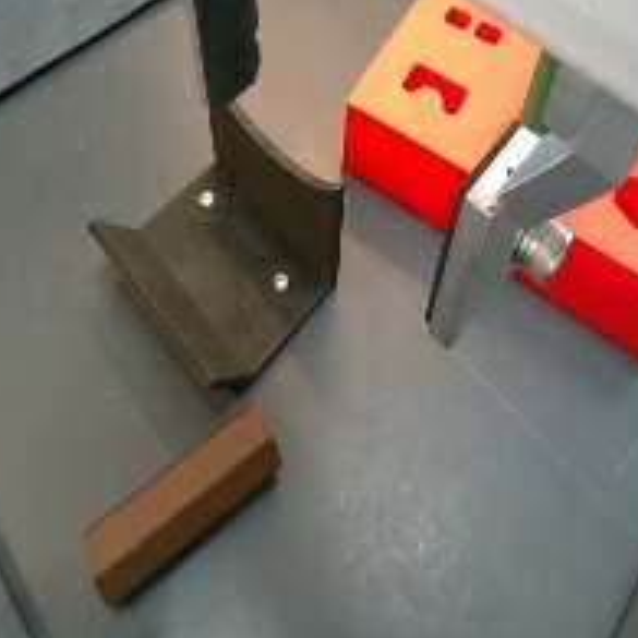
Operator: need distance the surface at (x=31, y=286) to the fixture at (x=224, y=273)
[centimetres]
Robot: 13.1
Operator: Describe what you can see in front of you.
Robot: A grey work surface holds a dark angled holder fastened with two screws, and a brown bar-shaped piece lies near it. Red blocks with orange tops and cut-out shapes sit towards the right. Parts of a gripper reach in from the top and right edges of the view.
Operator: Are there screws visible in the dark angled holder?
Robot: Yes, there are.
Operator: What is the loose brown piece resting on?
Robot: It is resting on the grey work surface.
